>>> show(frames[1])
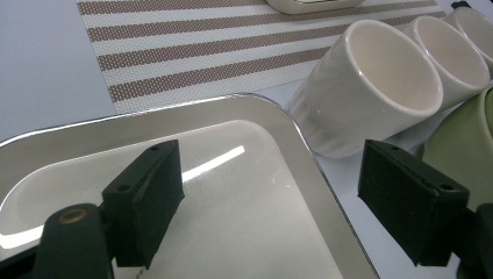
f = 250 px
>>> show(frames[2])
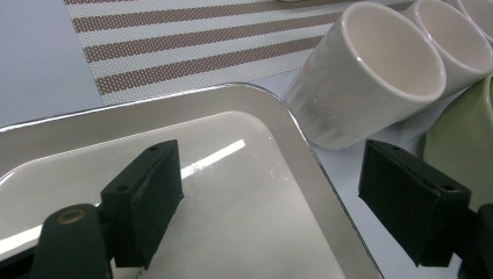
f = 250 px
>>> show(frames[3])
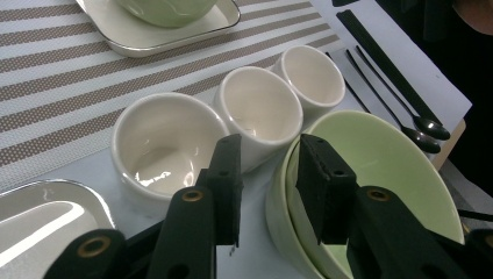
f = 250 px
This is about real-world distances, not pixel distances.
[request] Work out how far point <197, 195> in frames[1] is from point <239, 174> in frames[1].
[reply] I'd say 3 cm.
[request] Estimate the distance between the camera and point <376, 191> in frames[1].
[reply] Point <376, 191> in frames[1] sits about 9 cm away.
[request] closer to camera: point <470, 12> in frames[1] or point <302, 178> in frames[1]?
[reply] That's point <302, 178> in frames[1].
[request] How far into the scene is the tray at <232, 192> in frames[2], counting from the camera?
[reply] That's 14 cm.
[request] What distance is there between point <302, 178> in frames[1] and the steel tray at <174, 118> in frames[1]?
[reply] Best guess: 8 cm.
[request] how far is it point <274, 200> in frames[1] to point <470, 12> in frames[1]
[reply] I get 23 cm.
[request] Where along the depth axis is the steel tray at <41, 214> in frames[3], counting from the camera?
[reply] About 15 cm from the camera.
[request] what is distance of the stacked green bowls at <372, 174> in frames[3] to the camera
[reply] The stacked green bowls at <372, 174> in frames[3] sits about 21 cm away.
